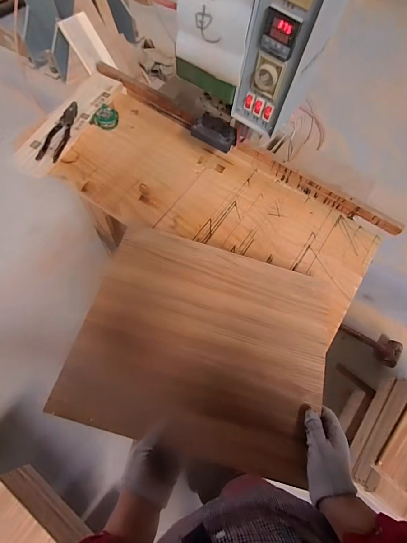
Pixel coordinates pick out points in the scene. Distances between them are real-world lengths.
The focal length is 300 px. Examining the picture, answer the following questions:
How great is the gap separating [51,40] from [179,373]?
1642mm

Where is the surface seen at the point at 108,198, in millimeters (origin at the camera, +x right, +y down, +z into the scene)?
(-220, -169, 699)

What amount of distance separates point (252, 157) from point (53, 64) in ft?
4.22

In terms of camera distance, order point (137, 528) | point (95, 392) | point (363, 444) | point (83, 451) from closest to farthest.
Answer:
point (137, 528)
point (95, 392)
point (363, 444)
point (83, 451)

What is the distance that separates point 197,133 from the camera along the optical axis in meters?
0.66

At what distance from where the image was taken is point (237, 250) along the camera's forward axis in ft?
2.16

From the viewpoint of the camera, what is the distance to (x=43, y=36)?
139.1 centimetres

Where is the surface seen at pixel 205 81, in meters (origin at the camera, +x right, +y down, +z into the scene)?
(0.003, -0.319, 0.506)

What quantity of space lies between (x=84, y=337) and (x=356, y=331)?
128.9 cm

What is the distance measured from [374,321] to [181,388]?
127.1 cm

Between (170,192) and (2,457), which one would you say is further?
(2,457)

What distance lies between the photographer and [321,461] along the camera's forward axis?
0.42m

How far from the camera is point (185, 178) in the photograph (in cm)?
73.2

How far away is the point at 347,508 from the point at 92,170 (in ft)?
2.54

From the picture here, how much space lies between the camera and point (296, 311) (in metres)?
0.55

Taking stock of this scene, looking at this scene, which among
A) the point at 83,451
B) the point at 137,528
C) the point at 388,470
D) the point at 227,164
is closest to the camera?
the point at 137,528

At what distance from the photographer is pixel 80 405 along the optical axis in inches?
17.48

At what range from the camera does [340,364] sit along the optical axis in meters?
1.30

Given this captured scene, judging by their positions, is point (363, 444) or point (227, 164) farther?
point (363, 444)

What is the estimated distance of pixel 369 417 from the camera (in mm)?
1101

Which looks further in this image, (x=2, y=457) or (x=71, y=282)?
(x=71, y=282)

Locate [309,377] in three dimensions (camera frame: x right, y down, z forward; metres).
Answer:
(0.178, 0.178, 0.503)

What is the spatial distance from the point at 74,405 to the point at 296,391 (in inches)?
13.67
